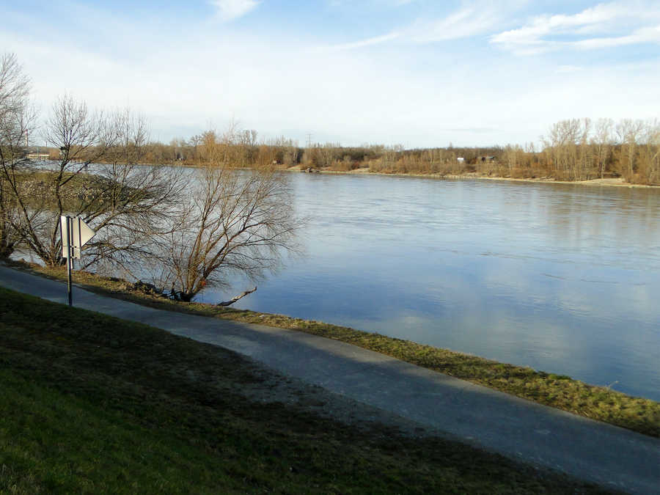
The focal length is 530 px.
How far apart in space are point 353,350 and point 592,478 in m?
5.06

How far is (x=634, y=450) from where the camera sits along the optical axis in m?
6.84

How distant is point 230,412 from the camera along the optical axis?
715cm

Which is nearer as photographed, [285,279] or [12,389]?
[12,389]

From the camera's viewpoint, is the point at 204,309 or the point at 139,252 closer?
the point at 204,309

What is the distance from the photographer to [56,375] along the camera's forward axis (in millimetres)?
7027

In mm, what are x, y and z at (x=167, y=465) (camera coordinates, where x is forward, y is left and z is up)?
(4832, 1476, -1979)

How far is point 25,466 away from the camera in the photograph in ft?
12.3

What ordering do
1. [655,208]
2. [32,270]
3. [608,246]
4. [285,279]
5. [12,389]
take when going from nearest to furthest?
[12,389]
[32,270]
[285,279]
[608,246]
[655,208]

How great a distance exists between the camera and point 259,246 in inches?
930

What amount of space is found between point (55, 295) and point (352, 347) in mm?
8360

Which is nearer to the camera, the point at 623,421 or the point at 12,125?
the point at 623,421

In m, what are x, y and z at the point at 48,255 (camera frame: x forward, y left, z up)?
(22.23, 11.79, -0.34)

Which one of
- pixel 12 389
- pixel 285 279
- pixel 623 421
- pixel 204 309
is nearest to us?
pixel 12 389

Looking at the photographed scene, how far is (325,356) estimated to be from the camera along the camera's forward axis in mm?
9930

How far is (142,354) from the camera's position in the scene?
9125mm

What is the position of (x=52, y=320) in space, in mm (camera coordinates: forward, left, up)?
(10406, 5431, -1421)

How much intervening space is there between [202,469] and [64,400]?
2060 millimetres

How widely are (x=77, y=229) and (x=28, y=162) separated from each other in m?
13.2

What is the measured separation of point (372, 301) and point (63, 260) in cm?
1433

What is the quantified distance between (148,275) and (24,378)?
15.8 m

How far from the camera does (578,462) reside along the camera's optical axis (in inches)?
254

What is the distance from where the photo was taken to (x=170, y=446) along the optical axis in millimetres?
5465
